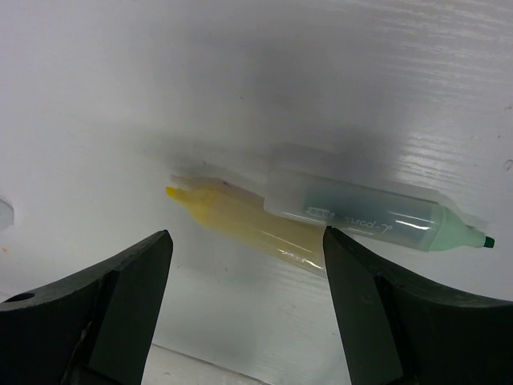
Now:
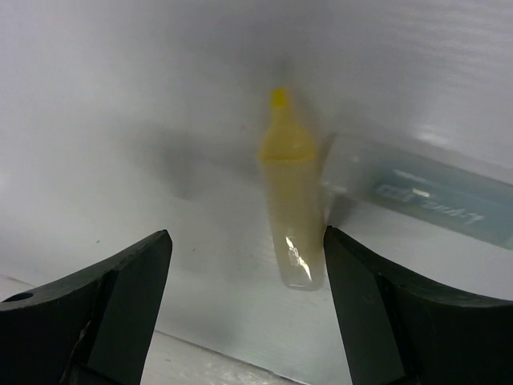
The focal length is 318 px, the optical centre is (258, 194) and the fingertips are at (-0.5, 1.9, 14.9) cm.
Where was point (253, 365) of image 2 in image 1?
[243, 374]
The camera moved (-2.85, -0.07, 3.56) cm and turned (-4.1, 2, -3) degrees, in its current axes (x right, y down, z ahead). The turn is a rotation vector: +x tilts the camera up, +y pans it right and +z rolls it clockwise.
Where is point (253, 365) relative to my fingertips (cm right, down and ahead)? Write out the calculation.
In image 1: (243, 374)
Lens distortion: small
With the camera's turn undone = (243, 374) rotated by (4.1, -2, 3) degrees = (224, 344)
Disparity in x = 224 - 253 = -29 px
Pixels from centre = 224 - 258 = -34 px
Depth = (focal length * move right - pixels from centre * move ahead) / disparity = (318 * (-2.85) - (-34) * 3.56) / (-29) = (-906.3 - (-121.04)) / (-29) = -785.26 / (-29) = 27.1 cm
Right of the camera = (x - centre x) * depth / focal length = (253 - 258) * 27.1 / 318 = -0.4 cm
Down from the camera = (y - centre y) * depth / focal length = (365 - 194) * 27.1 / 318 = 14.6 cm
From the fingertips = (right, down, depth) - fingertips = (-0.4, 14.6, 27.1) - (-0.5, 1.9, 14.9) = (0.1, 12.7, 12.2) cm
Between the fingers? no
